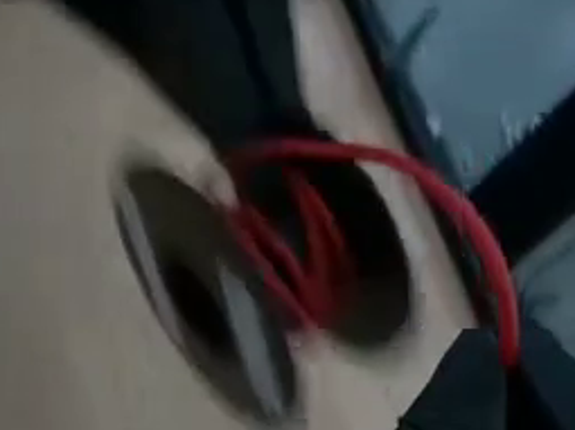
Q: how far away is the point at (98, 399) from the camera in this shot
A: 13.6 in.
Q: I'd like to know how much farther the point at (567, 183) is than the point at (337, 388) from where the camera is.
A: 23.4 in.
Q: So how far away from us is the point at (224, 37) in this picture?
A: 6.5 in.
Q: Could you check which is nearer to the camera, the point at (483, 127) or the point at (296, 309)?
A: The point at (296, 309).
Q: Depth to the point at (73, 359), please.
A: 13.9 in.
